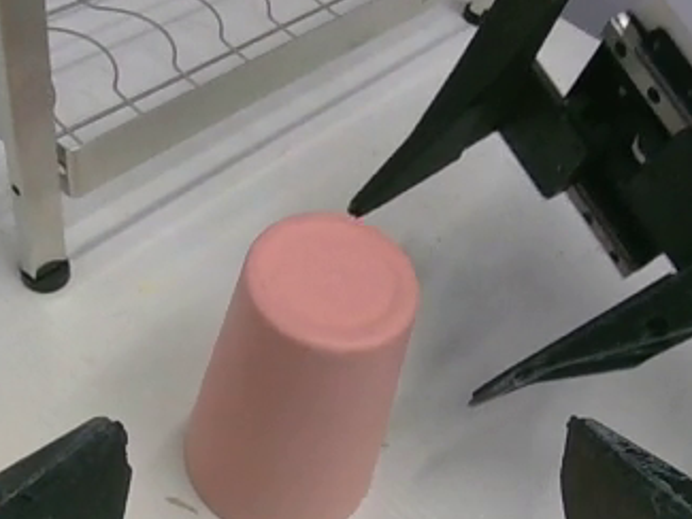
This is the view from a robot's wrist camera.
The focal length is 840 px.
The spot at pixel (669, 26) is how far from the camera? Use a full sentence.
The camera is separated from the spot at pixel (669, 26) by 0.285 m.
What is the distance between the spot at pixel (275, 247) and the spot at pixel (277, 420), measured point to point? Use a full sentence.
The actual distance between the spot at pixel (275, 247) and the spot at pixel (277, 420) is close to 0.061 m.
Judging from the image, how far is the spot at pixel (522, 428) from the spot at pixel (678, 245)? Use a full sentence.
The spot at pixel (522, 428) and the spot at pixel (678, 245) sit about 0.147 m from each other.
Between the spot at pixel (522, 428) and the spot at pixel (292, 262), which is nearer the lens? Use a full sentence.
Of the spot at pixel (292, 262) and the spot at pixel (522, 428), the shallower in depth is the spot at pixel (292, 262).
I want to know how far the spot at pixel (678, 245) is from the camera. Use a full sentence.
The depth of the spot at pixel (678, 245) is 0.300 m.
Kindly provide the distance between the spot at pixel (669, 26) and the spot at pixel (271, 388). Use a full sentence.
The real-world distance between the spot at pixel (669, 26) and the spot at pixel (271, 388) is approximately 0.181 m.
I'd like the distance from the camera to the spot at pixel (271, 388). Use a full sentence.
Relative to the camera, the spot at pixel (271, 388) sits at a depth of 0.285 m.
